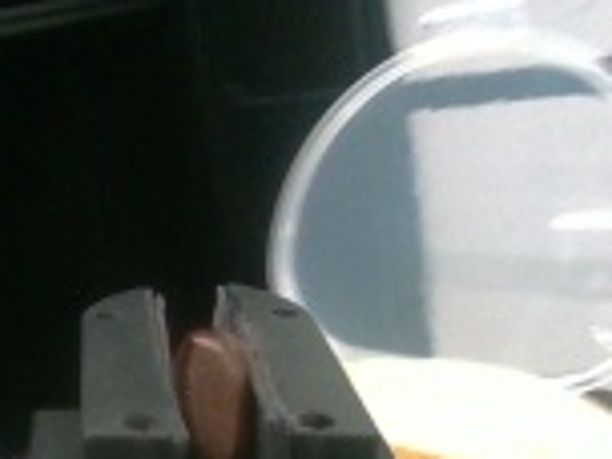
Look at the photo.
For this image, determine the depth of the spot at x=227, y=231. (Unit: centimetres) 161.6 centimetres.
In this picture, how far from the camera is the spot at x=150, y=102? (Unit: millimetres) 1572 millimetres.
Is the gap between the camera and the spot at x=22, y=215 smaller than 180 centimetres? Yes.
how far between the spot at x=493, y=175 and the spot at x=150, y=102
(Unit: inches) 51.0 inches.
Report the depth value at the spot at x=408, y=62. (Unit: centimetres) 36.6 centimetres.
